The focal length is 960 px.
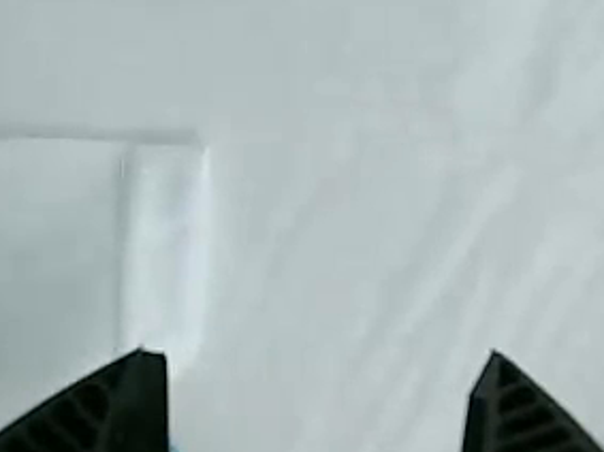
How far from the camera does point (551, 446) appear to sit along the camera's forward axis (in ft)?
0.364

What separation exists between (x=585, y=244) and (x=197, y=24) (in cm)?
9.5

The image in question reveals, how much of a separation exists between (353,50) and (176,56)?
3.6 centimetres

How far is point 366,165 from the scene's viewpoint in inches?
8.08

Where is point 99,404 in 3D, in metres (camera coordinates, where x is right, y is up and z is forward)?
(-0.026, -0.023, 0.120)

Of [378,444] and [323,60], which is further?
[378,444]

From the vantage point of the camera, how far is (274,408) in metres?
0.220

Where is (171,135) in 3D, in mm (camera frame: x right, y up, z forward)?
(-27, 19, 200)

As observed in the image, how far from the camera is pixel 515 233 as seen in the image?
21.2 centimetres

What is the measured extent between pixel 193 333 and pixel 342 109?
59mm

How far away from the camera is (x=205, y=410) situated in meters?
0.219

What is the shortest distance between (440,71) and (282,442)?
3.57 inches

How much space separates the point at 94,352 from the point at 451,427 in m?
0.083

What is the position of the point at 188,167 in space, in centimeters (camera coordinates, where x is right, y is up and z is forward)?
(-2.4, 1.2, 20.2)

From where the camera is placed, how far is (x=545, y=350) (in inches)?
8.69

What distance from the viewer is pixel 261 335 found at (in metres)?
0.215

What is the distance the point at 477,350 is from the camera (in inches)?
8.63

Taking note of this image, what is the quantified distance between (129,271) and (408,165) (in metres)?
0.064

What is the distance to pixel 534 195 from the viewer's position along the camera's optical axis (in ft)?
0.688
